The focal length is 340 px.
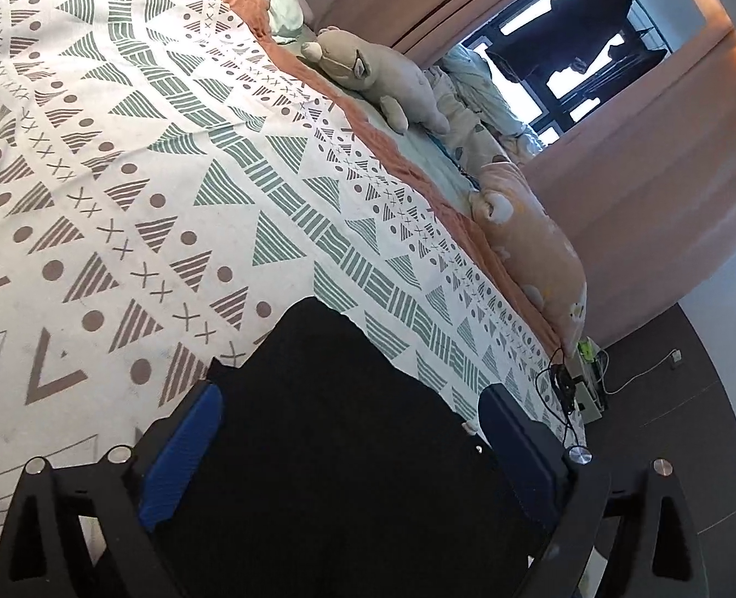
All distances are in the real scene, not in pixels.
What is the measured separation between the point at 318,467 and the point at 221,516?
7.7 cm

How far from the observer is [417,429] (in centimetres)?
27.8

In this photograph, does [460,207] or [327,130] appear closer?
[327,130]

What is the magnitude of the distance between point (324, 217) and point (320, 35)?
0.73 metres

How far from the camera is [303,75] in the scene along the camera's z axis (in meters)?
0.66

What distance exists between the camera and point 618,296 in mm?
1472

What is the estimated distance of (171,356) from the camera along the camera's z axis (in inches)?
7.49

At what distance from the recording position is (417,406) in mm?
294

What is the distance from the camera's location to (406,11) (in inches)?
38.52

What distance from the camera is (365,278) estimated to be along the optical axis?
415mm

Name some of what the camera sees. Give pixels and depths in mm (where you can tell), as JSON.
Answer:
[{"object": "grey plush toy", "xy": [376, 74], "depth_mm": 822}, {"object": "patterned bedspread", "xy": [141, 183], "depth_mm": 230}, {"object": "black garment", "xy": [343, 446]}, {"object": "orange plush pillow", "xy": [530, 244], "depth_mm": 909}]

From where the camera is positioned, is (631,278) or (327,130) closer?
(327,130)

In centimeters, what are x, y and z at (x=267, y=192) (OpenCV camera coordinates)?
(-11.3, -12.1, 36.0)

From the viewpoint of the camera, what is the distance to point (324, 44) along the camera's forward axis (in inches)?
29.06

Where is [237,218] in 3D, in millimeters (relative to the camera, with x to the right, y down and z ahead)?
(-126, -78, 305)

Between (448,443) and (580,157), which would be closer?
(448,443)

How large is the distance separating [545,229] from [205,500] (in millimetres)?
1071

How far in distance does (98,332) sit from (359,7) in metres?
1.49
